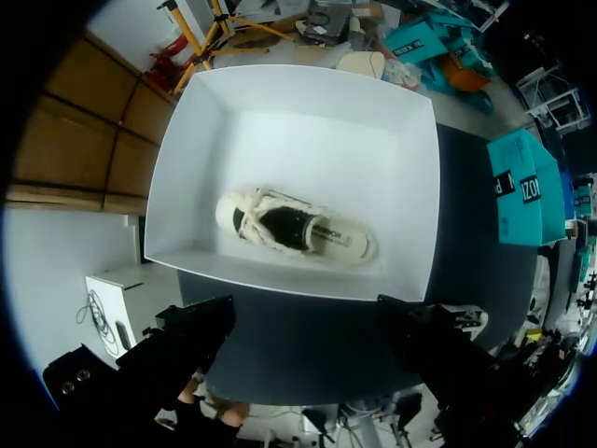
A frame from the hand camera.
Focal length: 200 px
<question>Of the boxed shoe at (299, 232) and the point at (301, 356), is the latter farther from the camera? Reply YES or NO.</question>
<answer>YES</answer>
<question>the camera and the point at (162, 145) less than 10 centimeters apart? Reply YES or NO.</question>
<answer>NO</answer>
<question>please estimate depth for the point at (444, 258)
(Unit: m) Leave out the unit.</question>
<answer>0.345</answer>
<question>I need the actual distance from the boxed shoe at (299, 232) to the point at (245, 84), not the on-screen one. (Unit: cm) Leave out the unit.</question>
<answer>26.4</answer>
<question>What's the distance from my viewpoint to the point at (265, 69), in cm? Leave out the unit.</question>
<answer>21.3</answer>
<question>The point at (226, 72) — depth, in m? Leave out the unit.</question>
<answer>0.215</answer>
